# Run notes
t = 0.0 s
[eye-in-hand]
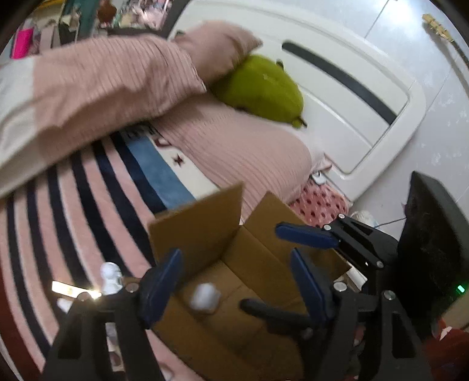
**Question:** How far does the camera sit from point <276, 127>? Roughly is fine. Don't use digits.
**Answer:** Twenty-two inches

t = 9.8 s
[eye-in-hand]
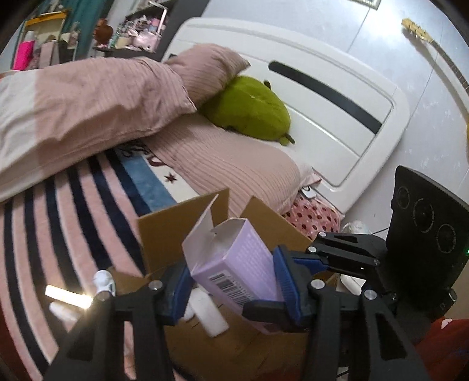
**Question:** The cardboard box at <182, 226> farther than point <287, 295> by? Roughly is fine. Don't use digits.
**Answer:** Five inches

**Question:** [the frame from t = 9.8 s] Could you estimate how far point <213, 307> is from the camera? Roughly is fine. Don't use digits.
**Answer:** Ten inches

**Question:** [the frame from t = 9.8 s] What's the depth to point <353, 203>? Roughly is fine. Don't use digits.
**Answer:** Twenty-four inches

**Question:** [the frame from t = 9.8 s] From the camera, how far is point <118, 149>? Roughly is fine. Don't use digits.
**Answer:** Nineteen inches

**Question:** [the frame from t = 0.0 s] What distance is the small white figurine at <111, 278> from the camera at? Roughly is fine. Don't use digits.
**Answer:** Eight inches

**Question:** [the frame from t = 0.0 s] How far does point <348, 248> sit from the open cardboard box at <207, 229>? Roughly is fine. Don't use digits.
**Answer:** Six inches

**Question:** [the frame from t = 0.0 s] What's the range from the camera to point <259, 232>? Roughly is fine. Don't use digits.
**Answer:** Ten inches

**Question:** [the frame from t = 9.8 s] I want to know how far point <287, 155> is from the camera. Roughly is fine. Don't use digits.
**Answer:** Twenty-three inches

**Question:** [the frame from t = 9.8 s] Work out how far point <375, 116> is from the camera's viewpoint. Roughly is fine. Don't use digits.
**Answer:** Twenty inches

